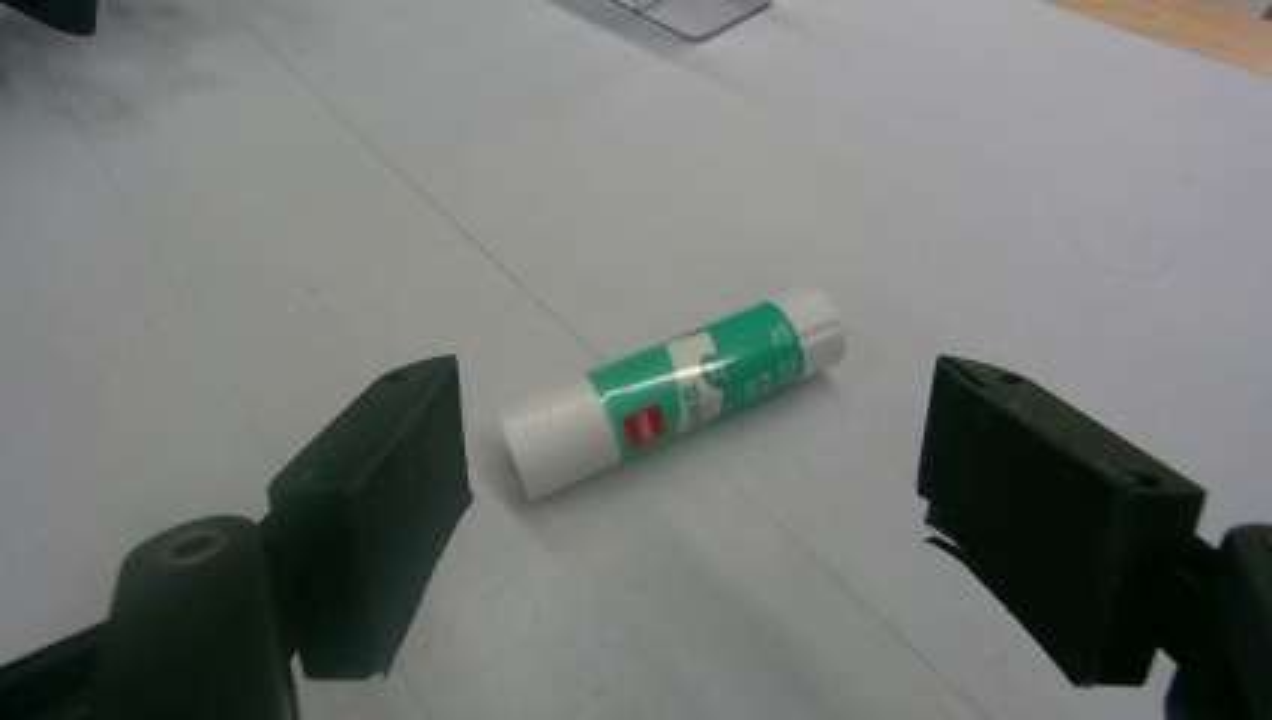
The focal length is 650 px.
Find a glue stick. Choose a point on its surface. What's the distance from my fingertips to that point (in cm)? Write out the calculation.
Where the fingertips would meet: at (686, 397), depth ≈ 11.2 cm
Glue stick: at (610, 412), depth ≈ 16.8 cm
Forward = object depth - fingertip depth = 16.8 - 11.2 = 5.6 cm
Right of the fingertips ≈ -1.5 cm
Down from the fingertips ≈ 0.7 cm
Straight-line distance = sqrt(forward^2 + right^2 + down^2) = sqrt(5.6^2 + (-1.5)^2 + 0.7^2) = 5.8 cm
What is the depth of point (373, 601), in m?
0.068
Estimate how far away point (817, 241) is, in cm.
23.0
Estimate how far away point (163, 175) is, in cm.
27.1
